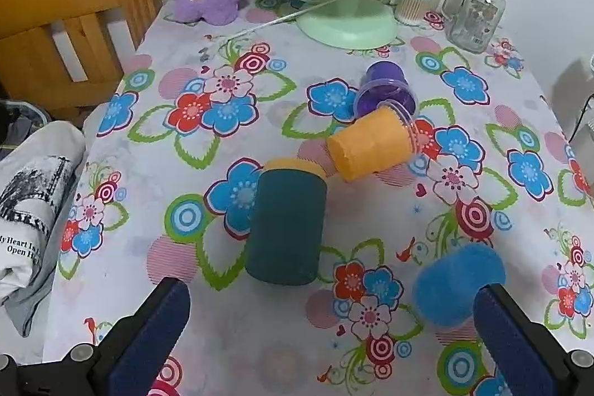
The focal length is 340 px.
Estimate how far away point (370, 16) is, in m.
0.551
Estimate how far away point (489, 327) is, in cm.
9.6
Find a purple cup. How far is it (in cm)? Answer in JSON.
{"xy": [385, 92], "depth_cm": 39.0}
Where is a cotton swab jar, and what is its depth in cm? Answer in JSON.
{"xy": [414, 3], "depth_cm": 55.3}
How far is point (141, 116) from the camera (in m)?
0.410
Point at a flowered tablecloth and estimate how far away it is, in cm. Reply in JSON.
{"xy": [271, 351], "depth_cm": 28.3}
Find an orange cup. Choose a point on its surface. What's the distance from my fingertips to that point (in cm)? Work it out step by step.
Where the fingertips would meet: at (328, 271), depth ≈ 13.1 cm
Orange cup: at (371, 142), depth ≈ 35.0 cm
Ahead = object depth − fingertip depth = 35.0 − 13.1 = 21.9 cm
Right of the fingertips ≈ 4.4 cm
Down from the fingertips ≈ -7.5 cm
Distance = √(ahead² + right² + down²) = √(21.9² + 4.4² + (-7.5)²) = 23.6 cm
